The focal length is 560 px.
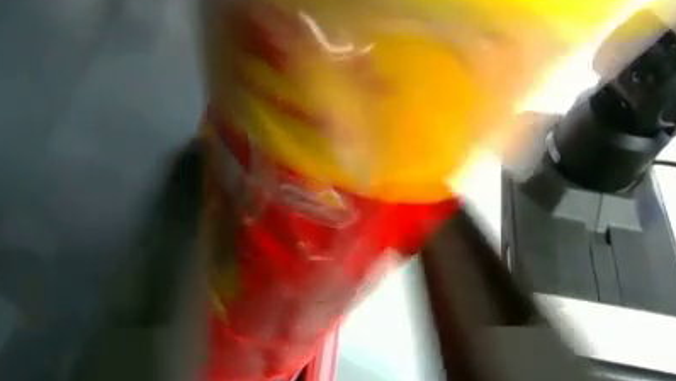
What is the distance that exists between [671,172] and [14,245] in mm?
619

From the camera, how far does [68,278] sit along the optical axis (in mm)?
220

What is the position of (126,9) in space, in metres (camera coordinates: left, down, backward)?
(0.126, -0.107, -0.313)

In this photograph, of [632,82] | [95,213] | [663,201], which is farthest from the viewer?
[663,201]

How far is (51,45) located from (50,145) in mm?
70

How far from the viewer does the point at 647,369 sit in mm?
468

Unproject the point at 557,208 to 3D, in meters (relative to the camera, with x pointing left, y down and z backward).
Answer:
(-0.199, 0.017, -0.547)

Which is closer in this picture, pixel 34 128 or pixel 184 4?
pixel 34 128

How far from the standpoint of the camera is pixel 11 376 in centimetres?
19.5

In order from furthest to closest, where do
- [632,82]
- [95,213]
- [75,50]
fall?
[632,82] > [75,50] > [95,213]

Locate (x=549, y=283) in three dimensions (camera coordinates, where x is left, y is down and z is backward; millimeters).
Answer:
(-175, 79, -501)

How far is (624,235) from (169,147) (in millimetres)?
440

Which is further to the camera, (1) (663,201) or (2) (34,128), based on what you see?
(1) (663,201)

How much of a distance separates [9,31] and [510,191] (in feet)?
1.482

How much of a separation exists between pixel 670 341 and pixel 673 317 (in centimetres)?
2.4

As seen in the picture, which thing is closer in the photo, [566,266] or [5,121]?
[5,121]

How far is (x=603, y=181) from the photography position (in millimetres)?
542

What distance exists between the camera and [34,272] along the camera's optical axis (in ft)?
0.713

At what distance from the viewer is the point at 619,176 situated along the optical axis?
538 mm

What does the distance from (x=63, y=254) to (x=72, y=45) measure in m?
0.127

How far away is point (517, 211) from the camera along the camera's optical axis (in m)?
0.547

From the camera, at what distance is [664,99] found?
45.7 cm

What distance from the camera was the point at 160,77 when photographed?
0.289 meters
